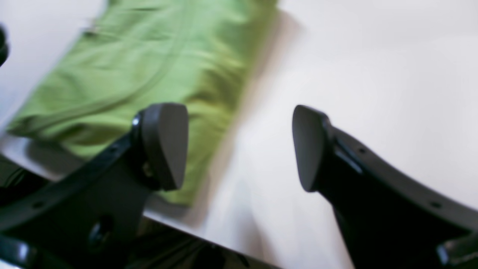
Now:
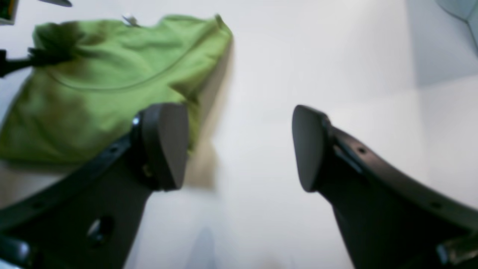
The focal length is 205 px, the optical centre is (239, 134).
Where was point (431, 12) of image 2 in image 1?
out of view
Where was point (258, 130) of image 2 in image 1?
[329, 60]
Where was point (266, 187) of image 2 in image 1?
[341, 126]
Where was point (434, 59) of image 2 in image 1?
out of view
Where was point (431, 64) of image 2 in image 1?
out of view
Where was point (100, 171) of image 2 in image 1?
on the gripper
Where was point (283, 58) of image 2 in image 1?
out of view
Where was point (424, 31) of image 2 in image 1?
out of view
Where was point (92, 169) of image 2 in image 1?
on the gripper
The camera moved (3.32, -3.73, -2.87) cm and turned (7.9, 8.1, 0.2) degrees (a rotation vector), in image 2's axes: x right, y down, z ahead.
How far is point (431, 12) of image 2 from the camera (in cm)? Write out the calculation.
In image 1: out of view, so can't triangulate
Depth ≈ 32.3 cm
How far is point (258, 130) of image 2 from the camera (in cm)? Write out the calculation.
In image 1: (329, 60)
Lens distortion: small
Without the rotation = (329, 60) rotated by (-7.9, -8.1, -0.2) degrees = (293, 93)
Shift in y = 93 - 130 = -37 px
Pixels from centre = 93 - 134 = -41 px
Depth = (focal length · move down - pixels from centre · move ahead) / shift = (205 · (-3.73) - (-41) · (-2.87)) / (-37) = (-764.65 - 117.67) / (-37) = -882.32 / (-37) = 23.8 cm
